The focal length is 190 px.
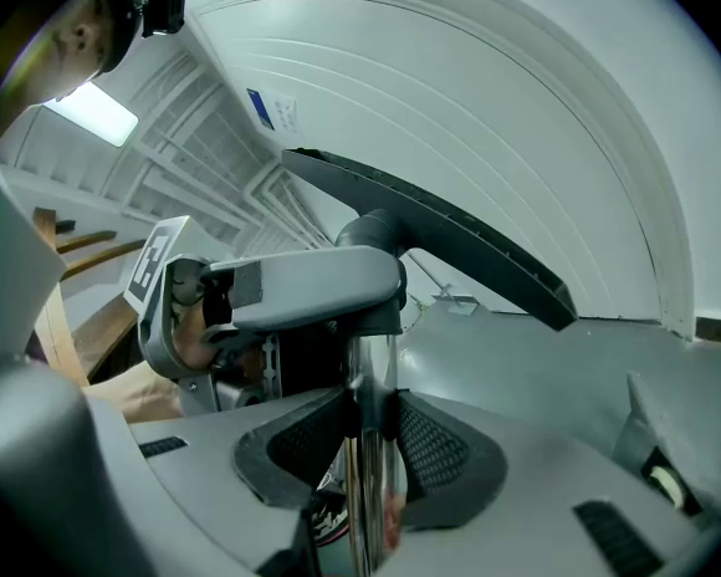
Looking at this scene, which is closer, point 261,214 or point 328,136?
point 328,136

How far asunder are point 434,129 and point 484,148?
140mm

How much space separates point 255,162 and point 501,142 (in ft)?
7.34

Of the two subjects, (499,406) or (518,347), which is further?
(518,347)

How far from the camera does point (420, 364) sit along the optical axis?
1393mm

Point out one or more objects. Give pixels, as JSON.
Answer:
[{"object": "nozzle bar", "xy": [473, 240]}]

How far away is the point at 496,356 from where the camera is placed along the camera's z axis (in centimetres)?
76.4

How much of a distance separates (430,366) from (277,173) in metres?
2.39

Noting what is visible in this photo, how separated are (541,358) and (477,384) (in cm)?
32.9

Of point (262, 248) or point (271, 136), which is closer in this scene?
point (271, 136)

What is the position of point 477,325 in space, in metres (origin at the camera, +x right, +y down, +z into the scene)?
(0.761, 0.236, 1.077)

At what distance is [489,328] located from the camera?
0.95m

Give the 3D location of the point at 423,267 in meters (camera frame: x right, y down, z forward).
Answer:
(0.488, -0.162, 1.414)

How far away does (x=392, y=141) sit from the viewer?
526 millimetres

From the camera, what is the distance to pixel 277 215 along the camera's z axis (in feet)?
8.02

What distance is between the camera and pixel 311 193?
1.96m

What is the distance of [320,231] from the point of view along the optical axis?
12.586ft

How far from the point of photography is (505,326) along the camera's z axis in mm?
839
